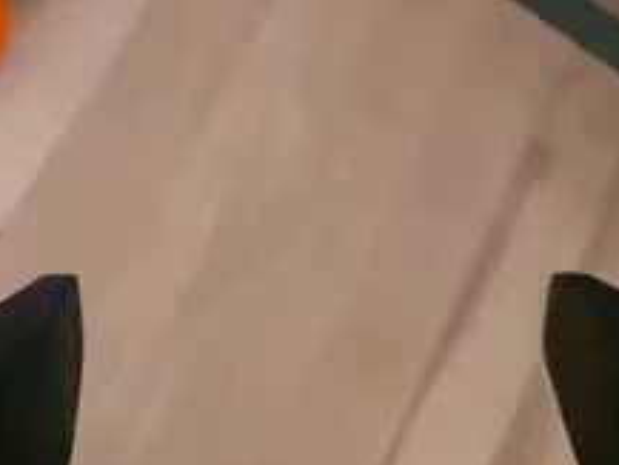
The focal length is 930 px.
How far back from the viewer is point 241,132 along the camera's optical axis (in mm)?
394

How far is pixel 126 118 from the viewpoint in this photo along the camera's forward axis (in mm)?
376

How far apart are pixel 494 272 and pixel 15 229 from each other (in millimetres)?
214

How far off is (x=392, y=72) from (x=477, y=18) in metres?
0.054

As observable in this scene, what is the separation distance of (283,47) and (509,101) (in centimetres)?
11.4

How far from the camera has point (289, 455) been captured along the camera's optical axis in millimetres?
391

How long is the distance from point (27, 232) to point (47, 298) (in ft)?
0.905

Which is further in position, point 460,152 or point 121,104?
point 460,152

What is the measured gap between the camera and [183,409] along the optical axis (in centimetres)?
37.6

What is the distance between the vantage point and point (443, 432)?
0.418 m

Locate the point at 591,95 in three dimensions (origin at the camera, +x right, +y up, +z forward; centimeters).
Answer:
(13.7, 6.8, 46.1)

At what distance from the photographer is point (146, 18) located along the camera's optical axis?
38.2 cm

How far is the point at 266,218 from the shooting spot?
39.5 cm

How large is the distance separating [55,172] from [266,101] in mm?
96

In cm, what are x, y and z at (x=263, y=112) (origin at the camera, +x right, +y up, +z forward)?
(-2.0, 5.2, 39.8)

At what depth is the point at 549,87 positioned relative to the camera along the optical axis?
45.2 centimetres

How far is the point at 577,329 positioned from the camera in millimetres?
101

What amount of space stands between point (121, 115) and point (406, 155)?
0.130 meters

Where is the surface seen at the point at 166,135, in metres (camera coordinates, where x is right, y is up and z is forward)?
(-0.060, 0.041, 0.381)

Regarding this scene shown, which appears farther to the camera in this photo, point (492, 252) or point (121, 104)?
point (492, 252)
